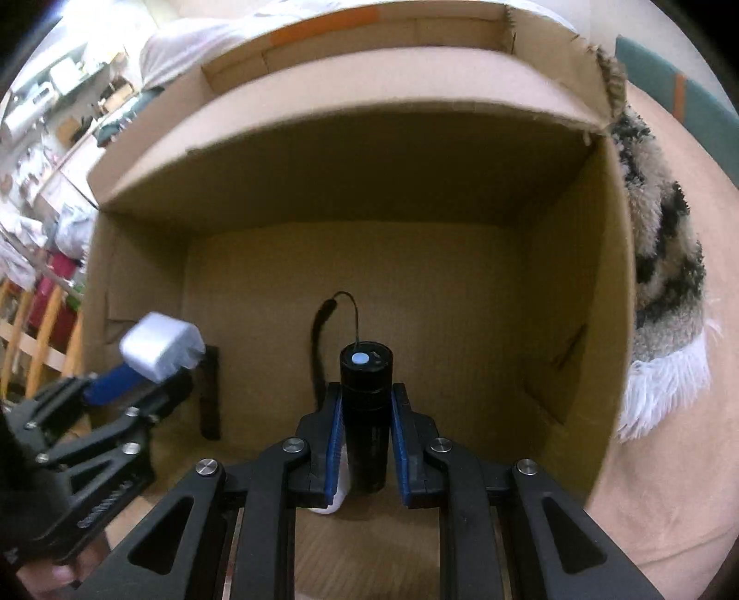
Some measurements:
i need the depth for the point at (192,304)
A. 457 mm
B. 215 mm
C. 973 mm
B

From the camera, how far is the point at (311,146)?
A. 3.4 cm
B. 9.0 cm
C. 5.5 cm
B

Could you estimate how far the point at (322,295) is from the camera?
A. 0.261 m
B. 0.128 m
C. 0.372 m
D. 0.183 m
D

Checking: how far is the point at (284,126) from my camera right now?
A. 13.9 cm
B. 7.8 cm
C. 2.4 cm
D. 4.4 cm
B

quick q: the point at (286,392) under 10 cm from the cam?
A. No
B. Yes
A

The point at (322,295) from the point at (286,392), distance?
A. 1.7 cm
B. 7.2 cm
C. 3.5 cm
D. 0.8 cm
B

